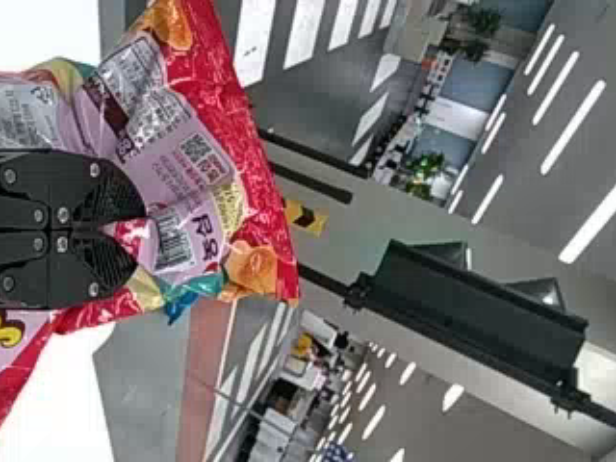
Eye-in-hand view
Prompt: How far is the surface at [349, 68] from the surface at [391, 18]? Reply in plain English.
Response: The distance of the surface at [349, 68] from the surface at [391, 18] is about 153 centimetres.

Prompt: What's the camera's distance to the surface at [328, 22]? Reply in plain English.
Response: The depth of the surface at [328, 22] is 340 centimetres.

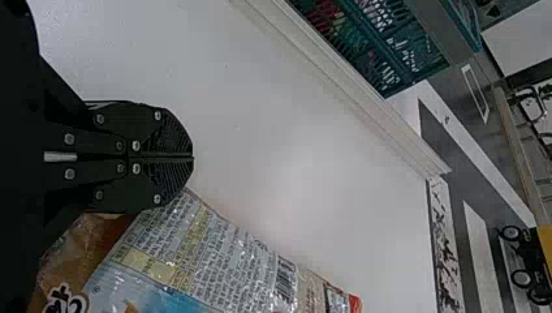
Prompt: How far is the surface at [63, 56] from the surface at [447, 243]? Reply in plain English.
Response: The distance of the surface at [63, 56] from the surface at [447, 243] is about 271 centimetres.

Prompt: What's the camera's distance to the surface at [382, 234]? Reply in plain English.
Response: The depth of the surface at [382, 234] is 36 centimetres.

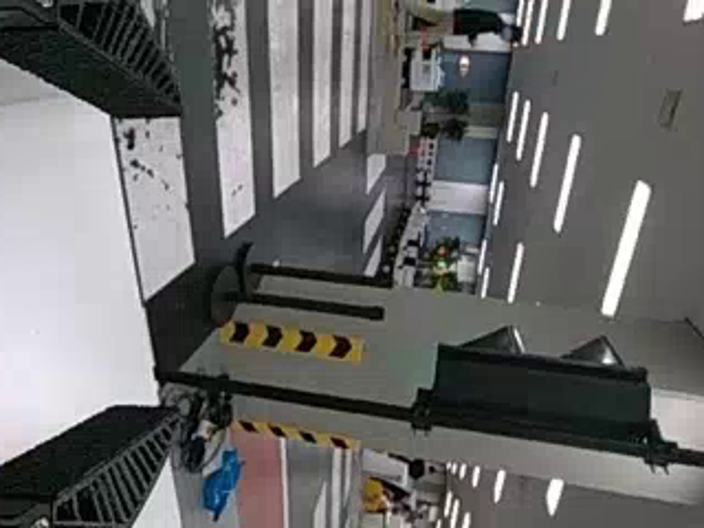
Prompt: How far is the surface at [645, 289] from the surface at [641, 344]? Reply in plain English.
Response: The distance of the surface at [645, 289] from the surface at [641, 344] is about 107 centimetres.

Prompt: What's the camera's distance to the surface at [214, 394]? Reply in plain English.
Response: The depth of the surface at [214, 394] is 257 centimetres.

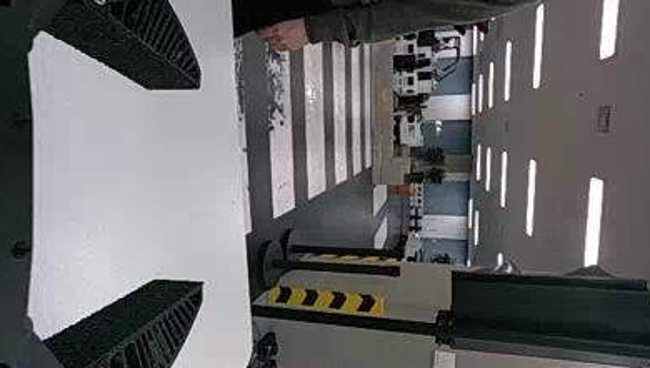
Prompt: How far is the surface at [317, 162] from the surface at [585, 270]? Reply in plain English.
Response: The distance of the surface at [317, 162] from the surface at [585, 270] is about 235 centimetres.

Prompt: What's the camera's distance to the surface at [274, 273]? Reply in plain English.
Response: The depth of the surface at [274, 273] is 248 centimetres.

